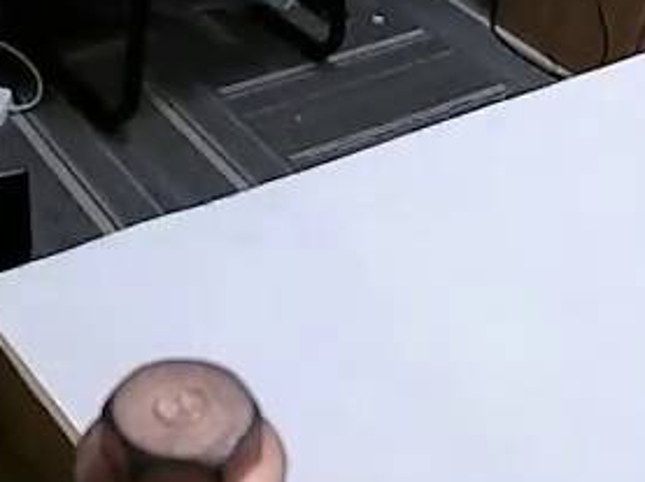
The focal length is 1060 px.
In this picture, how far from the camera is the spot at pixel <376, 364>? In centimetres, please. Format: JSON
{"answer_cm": 40.7}
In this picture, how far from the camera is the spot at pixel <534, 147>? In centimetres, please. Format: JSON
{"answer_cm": 51.6}
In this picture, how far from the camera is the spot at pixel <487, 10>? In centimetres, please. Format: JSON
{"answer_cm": 163.1}
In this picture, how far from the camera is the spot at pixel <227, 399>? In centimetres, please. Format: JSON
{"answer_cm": 11.0}
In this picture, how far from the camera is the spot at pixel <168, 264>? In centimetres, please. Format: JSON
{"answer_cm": 43.3}
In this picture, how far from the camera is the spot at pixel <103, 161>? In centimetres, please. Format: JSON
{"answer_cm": 127.8}
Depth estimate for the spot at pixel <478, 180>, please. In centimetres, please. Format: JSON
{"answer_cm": 49.4}
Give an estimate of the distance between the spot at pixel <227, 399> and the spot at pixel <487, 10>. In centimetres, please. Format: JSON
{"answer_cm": 158.3}
